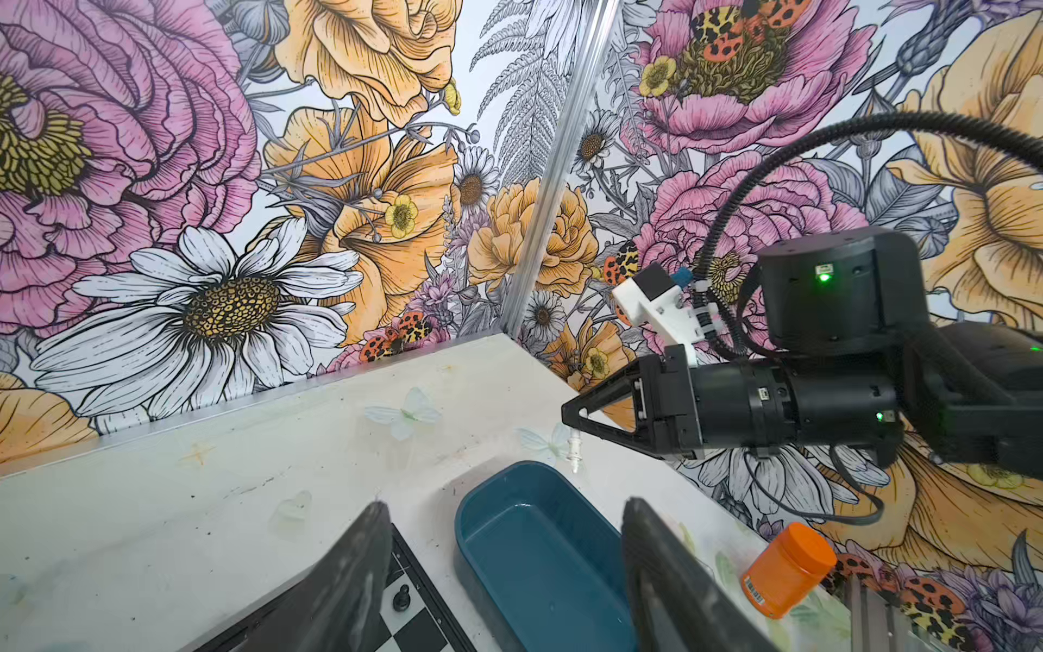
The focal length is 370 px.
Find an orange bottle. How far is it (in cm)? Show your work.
Position in the image: (795, 562)
Edge pixels: (754, 606), (821, 535)
Apparent span = sqrt((821 - 754)^2 + (606 - 535)^2) = 98 px
Actual span: about 11.9 cm
Distance from the camera = focal length * actual span / apparent span = 370 * 11.9 / 98 = 44.9 cm
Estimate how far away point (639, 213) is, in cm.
69.9
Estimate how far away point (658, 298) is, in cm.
30.2
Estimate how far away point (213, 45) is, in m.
0.359
